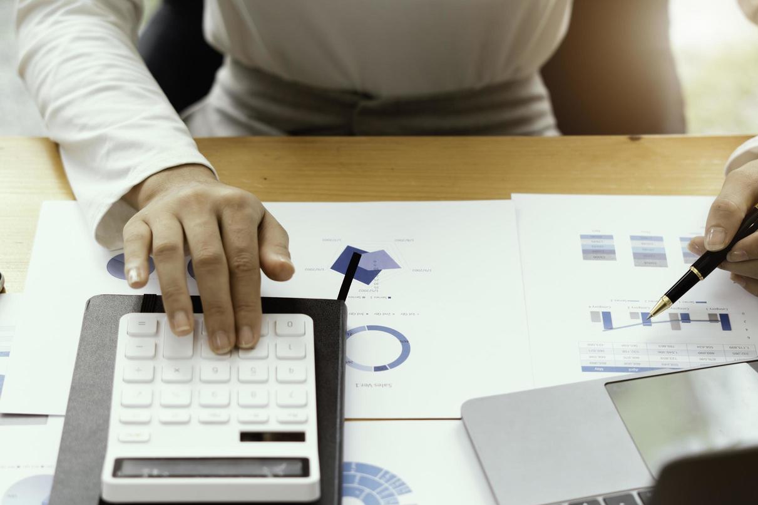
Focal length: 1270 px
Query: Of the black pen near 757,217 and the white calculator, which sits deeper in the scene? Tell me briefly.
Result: Probably the black pen.
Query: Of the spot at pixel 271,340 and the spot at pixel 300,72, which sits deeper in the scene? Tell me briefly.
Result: Probably the spot at pixel 300,72.
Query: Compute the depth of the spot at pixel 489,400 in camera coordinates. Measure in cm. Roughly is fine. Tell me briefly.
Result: Maybe 66 cm.
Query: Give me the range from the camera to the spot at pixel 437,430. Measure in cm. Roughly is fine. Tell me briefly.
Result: Estimated at 66 cm.
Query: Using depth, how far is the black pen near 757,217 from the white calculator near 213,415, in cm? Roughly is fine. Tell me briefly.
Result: Roughly 33 cm.
